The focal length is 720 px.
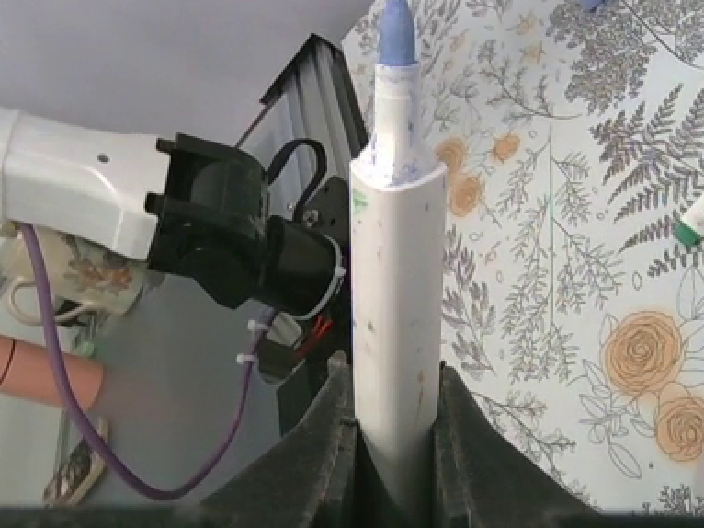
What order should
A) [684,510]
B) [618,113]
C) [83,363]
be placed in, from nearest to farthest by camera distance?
[684,510], [618,113], [83,363]

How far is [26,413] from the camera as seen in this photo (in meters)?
2.440

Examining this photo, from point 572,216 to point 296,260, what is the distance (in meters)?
0.196

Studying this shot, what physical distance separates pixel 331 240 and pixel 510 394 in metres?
0.209

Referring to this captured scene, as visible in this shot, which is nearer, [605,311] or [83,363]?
[605,311]

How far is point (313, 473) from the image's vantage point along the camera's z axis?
89mm

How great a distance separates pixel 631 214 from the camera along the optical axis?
347mm

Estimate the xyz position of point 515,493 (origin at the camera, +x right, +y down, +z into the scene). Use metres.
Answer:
(0.018, 0.026, 0.080)

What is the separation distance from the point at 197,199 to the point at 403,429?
361 mm

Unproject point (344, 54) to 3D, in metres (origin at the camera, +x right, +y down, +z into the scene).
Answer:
(-0.006, -0.197, 0.691)

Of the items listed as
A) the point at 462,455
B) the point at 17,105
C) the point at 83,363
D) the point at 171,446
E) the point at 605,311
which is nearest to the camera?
the point at 462,455

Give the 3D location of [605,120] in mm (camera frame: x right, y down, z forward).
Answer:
(138, -78, 384)

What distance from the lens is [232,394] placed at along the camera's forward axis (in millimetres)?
609

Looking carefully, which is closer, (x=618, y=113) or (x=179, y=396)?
(x=618, y=113)

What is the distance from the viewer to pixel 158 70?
73.9cm

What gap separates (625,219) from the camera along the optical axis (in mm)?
348

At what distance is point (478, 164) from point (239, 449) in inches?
11.30

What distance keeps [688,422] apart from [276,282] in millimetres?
286

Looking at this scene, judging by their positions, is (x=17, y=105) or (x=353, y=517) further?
(x=17, y=105)

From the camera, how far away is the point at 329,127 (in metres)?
0.649

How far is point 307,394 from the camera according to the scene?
512 mm

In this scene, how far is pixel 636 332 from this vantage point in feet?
1.045

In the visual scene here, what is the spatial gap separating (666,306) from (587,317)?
0.042 m
